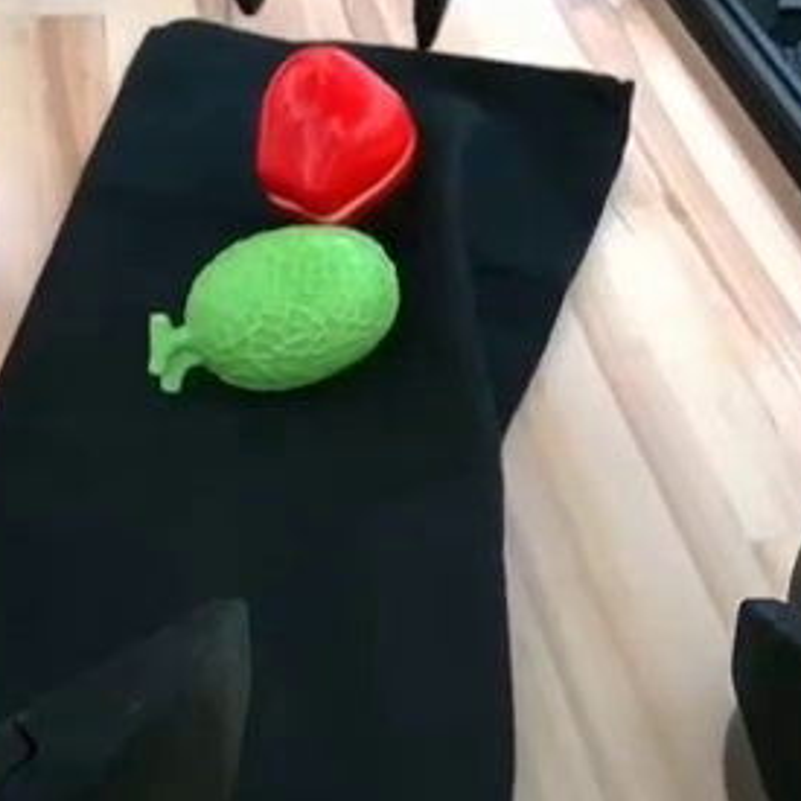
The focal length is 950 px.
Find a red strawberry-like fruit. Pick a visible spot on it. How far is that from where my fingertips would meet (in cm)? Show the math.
Where the fingertips would meet: at (511, 639), depth ~ 10.9 cm
Red strawberry-like fruit: at (339, 135), depth ~ 33.7 cm
Forward = object depth - fingertip depth = 33.7 - 10.9 = 22.8 cm
Right of the fingertips ~ -3.9 cm
Down from the fingertips ~ -14.0 cm
Straight-line distance = sqrt(forward**2 + right**2 + down**2) = sqrt(22.8**2 + (-3.9)**2 + (-14.0)**2) = 27.0 cm
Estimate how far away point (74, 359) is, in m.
0.305
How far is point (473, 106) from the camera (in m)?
0.409
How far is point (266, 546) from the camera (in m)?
0.274
